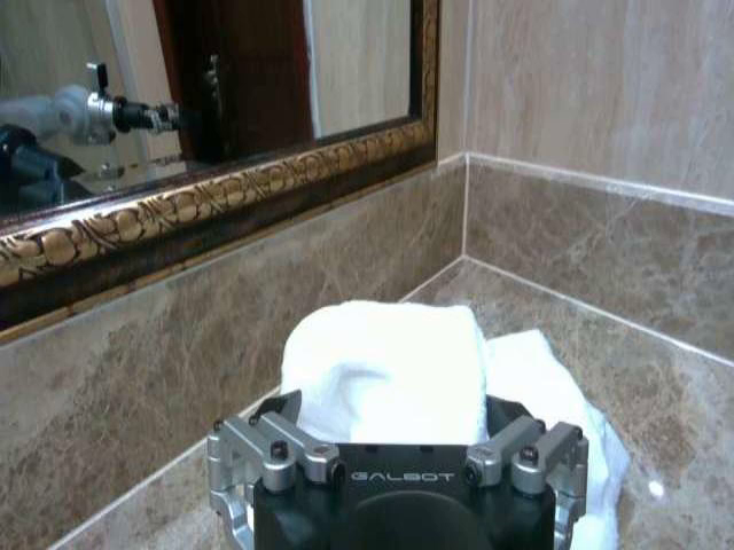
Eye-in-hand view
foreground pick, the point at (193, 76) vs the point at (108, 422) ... The point at (108, 422).
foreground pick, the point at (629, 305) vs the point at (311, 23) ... The point at (629, 305).
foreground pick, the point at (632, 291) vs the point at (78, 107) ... The point at (632, 291).
